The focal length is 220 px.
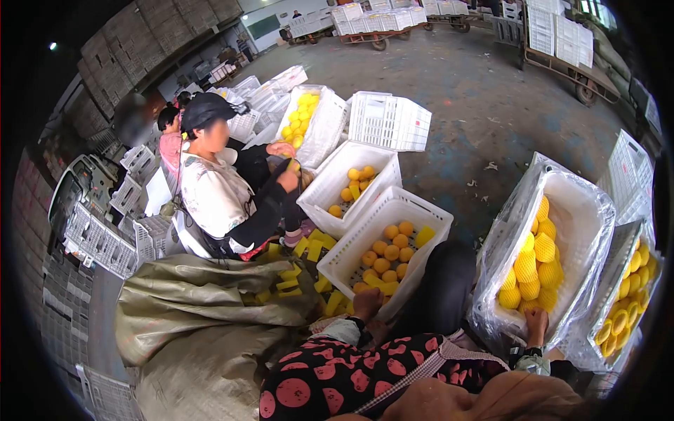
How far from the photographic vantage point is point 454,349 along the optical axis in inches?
10.19

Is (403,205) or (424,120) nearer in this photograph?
(403,205)

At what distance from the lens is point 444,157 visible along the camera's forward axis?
115.4 cm

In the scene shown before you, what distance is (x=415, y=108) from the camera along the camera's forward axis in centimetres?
93.0

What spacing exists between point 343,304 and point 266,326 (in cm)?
34.5

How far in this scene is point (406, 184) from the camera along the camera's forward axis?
1.129 meters

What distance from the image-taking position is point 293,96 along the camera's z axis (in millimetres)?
1147

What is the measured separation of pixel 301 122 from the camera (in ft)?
3.656

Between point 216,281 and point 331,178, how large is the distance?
0.757m

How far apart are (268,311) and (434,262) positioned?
62.6cm

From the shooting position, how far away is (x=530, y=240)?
17.52 inches

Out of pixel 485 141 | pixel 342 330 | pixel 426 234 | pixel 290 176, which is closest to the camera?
pixel 342 330

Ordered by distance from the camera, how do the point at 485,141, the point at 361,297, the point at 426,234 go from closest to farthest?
the point at 361,297
the point at 426,234
the point at 485,141

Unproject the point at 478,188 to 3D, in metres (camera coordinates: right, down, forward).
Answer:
(0.714, -0.069, 0.953)

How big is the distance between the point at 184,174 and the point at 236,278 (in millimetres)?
520

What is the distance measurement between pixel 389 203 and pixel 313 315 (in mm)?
599

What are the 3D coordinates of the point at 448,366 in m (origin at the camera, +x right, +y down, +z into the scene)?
(0.152, 0.230, 0.207)

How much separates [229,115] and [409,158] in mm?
1004

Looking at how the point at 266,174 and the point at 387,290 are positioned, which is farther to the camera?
the point at 266,174

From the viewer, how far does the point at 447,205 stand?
982 mm

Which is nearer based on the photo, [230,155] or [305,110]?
[230,155]

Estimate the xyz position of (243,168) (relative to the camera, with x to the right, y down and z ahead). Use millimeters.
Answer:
(-791, -280, 1635)

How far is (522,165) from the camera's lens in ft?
2.855
